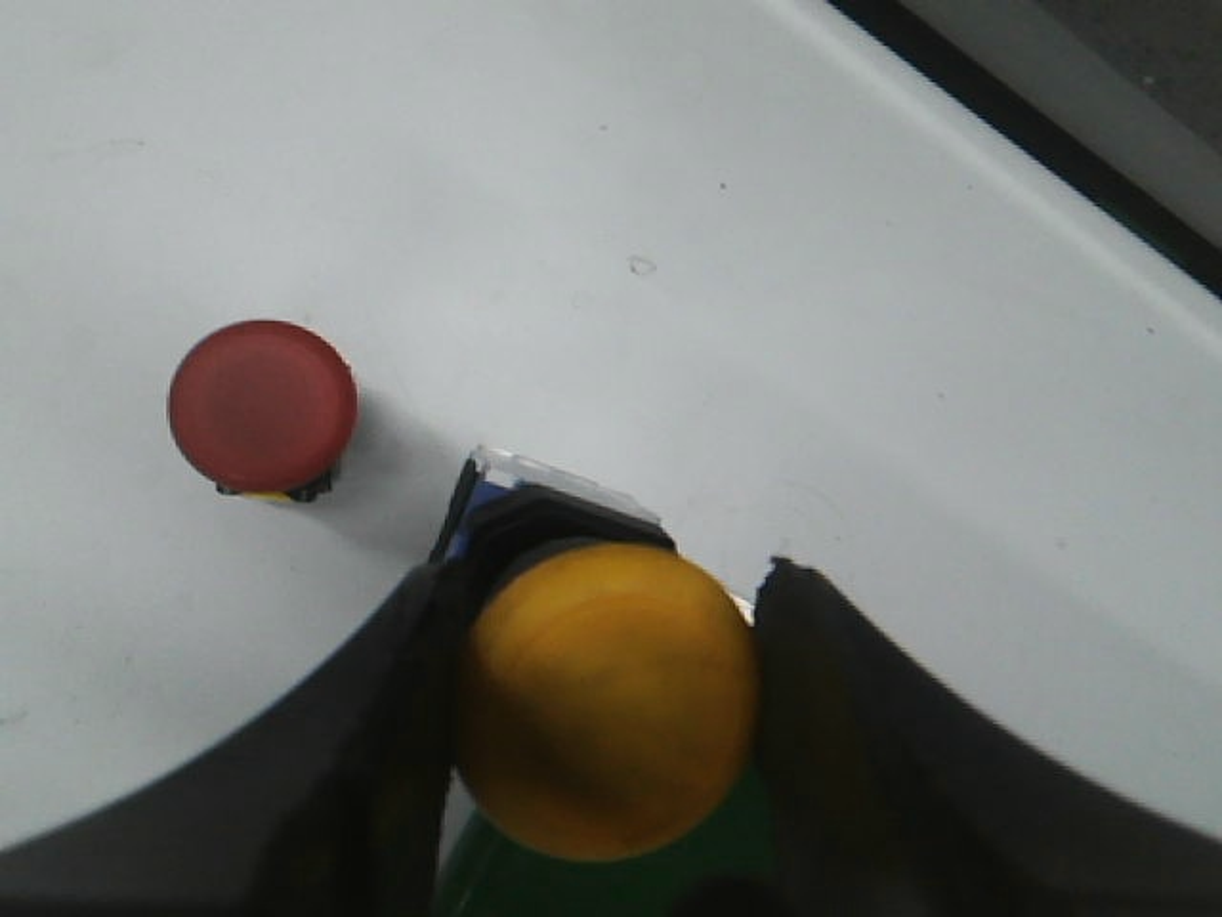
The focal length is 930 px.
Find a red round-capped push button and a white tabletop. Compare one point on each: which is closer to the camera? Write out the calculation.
Red round-capped push button: pixel (260, 405), depth ≈ 20.3 cm
White tabletop: pixel (802, 287), depth ≈ 32.0 cm
Depths: 20.3 < 32.0
Closer to the camera: red round-capped push button
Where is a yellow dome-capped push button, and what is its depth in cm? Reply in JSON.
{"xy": [608, 723], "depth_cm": 11.2}
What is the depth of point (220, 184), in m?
0.276
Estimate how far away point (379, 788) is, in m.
0.083
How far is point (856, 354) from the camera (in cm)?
32.2
